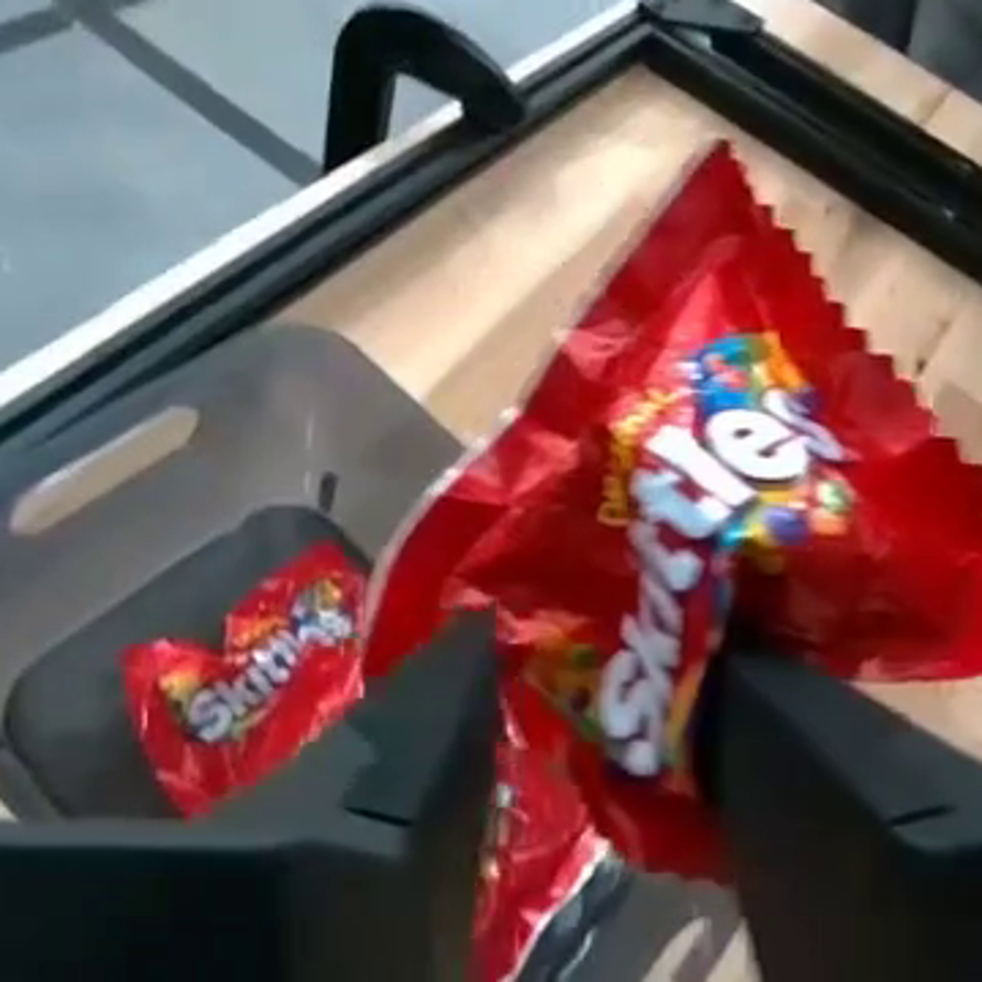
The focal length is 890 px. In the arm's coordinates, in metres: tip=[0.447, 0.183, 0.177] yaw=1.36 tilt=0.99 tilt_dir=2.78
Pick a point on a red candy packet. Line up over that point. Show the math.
Red candy packet: at (737, 492)
Where the gripper would land: (605, 652)
Offset right in the picture ≈ 0.004 m
Offset up in the picture ≈ 0.004 m
Picture right, in the arm's axes = (cos(yaw), sin(yaw)) = (cos(1.36), sin(1.36)) = (0.209, 0.978)
Picture up, in the arm's axes = (-sin(yaw), cos(yaw)) = (-0.978, 0.209)
Move = offset right × picture right + offset up × picture up = 0.004 × (0.209, 0.978) + 0.004 × (-0.978, 0.209) = (-0.003, 0.005) m
New position = tip + move = (0.447, 0.183) + (-0.003, 0.005) = (0.444, 0.188) m
Length of the move = √((-0.003)² + 0.005²) = 0.006 m
Already lined up (within 0.02 m)? 0.006 < 0.02, so yes
